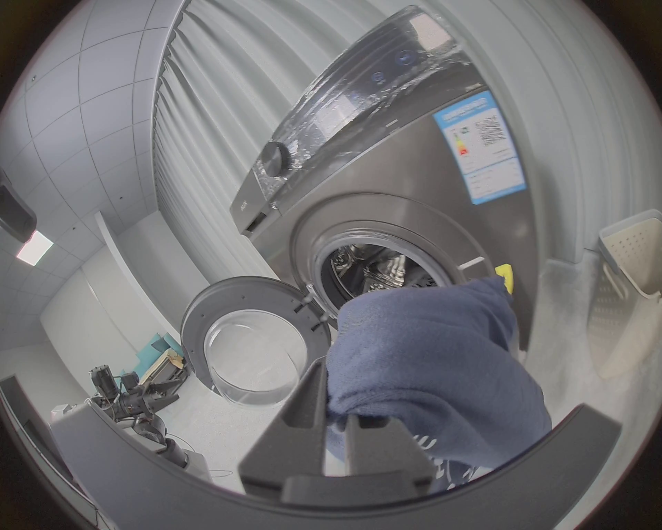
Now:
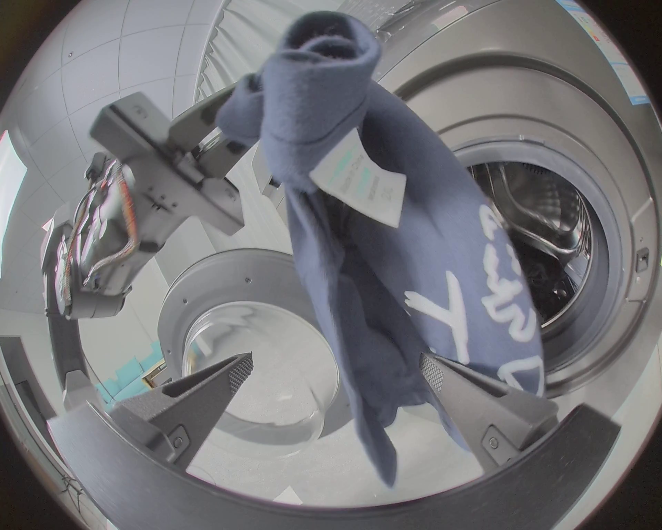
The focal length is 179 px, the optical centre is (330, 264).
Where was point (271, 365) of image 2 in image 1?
[263, 346]
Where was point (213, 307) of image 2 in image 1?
[223, 316]
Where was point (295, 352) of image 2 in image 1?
[277, 336]
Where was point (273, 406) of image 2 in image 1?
[267, 375]
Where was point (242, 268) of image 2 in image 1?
[239, 291]
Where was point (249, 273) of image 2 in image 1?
[244, 292]
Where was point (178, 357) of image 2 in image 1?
[200, 354]
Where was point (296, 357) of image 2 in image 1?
[278, 339]
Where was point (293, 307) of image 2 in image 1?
[272, 310]
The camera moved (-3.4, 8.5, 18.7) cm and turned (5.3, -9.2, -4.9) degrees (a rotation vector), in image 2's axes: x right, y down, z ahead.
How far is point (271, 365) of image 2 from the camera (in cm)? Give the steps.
Match in image 1: (263, 346)
Lens distortion: too large to triangulate
Depth ~ 28.3 cm
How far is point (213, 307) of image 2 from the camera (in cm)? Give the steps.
Match in image 1: (223, 316)
Lens distortion: too large to triangulate
Depth ~ 26.2 cm
